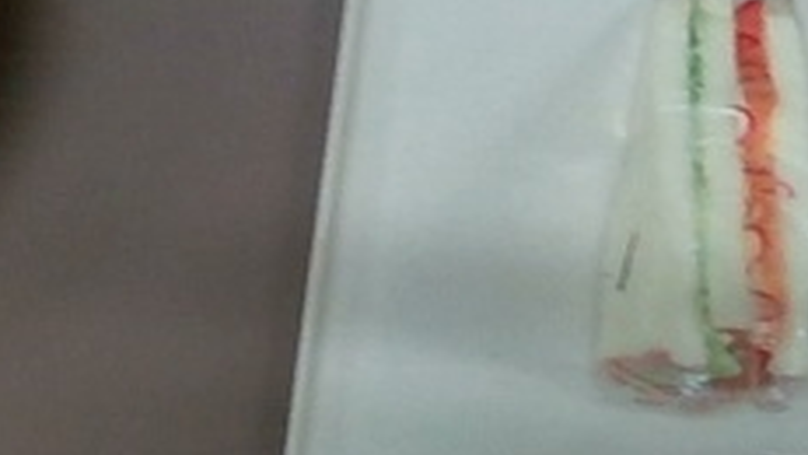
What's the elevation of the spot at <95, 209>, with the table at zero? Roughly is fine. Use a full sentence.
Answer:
Relative to the table, the height of the spot at <95, 209> is 0 centimeters.
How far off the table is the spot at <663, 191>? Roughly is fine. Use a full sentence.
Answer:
Measured up from the table, the spot at <663, 191> is at 6 centimeters.
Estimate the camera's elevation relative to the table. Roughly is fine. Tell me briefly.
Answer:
The lens's height over the table is 48 centimeters.
